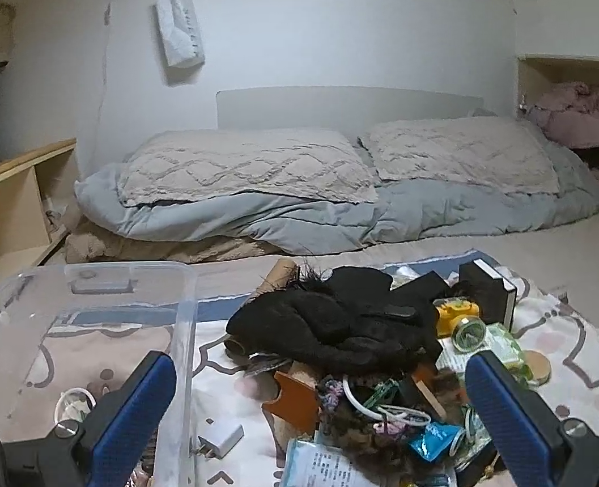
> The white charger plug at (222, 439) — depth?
About 0.345m
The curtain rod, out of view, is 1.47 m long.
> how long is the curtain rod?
The curtain rod is 1.47 m long.
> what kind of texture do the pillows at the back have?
a quilted, raised pattern
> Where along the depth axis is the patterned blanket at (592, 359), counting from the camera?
About 0.377m
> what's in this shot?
A bed covered with a jumbled pile of small items and a clear plastic bin, with pillows and bedding behind and two dark blue gripper fingers in the foreground.
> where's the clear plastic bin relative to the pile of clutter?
to the left of it
